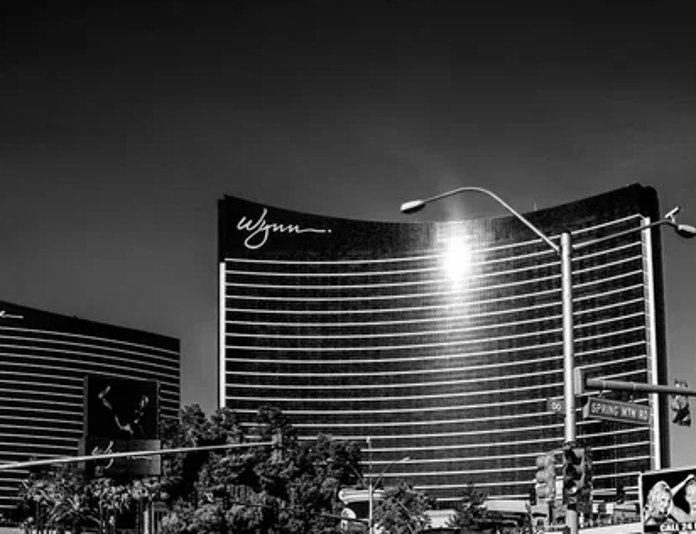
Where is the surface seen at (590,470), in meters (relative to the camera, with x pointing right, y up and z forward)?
(5.86, -4.92, 27.78)

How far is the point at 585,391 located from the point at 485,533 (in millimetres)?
36787

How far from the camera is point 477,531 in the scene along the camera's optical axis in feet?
203

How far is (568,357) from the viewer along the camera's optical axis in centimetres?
2833

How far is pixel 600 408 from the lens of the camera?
28.3m

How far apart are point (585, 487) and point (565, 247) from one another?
5.92m

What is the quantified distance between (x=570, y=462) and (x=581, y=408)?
2211 millimetres

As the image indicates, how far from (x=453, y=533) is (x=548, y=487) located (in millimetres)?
32783

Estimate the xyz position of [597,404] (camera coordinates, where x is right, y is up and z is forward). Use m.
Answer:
(6.12, -3.38, 28.22)

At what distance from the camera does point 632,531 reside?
223 feet

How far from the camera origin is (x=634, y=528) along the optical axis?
69.3 meters

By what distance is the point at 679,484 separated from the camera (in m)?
29.5

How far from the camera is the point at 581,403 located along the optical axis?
95.3 ft

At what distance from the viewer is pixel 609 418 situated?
28336mm

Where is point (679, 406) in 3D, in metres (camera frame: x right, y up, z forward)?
(9.89, -4.16, 34.21)

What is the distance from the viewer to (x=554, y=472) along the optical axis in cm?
2798
